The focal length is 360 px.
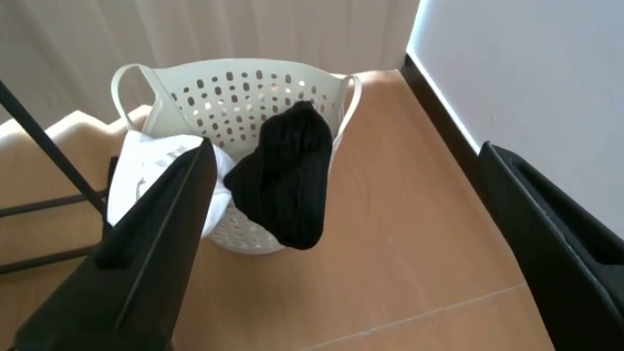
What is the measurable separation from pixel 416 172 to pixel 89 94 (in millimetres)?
975

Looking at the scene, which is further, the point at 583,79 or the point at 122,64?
the point at 122,64

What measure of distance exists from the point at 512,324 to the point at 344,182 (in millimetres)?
528

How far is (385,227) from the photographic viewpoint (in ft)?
3.035

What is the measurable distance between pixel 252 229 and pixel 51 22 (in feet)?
2.351

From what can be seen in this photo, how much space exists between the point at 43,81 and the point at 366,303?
3.450ft

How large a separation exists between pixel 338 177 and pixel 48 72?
2.781 feet

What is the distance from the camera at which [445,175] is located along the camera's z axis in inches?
40.46

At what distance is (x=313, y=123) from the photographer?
0.598 m

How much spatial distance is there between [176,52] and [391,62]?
2.299 ft

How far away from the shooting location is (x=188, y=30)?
974 millimetres

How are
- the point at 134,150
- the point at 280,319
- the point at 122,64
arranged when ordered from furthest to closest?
the point at 122,64, the point at 280,319, the point at 134,150

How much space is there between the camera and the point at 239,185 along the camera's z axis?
1.919 feet

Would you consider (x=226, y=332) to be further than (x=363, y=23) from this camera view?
No

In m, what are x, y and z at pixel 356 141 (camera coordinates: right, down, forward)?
(0.141, -0.105, 1.106)

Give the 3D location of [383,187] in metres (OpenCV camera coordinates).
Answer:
(0.203, 0.035, 1.002)

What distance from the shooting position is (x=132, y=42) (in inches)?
37.79

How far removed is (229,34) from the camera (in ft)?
3.252

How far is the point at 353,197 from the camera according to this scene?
3.216 feet

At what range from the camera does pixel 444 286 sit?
831 mm

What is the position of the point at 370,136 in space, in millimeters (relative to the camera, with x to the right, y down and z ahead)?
(185, -121, 1122)

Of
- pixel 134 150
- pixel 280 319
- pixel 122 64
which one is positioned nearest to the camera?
pixel 134 150

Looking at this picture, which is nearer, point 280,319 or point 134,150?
point 134,150
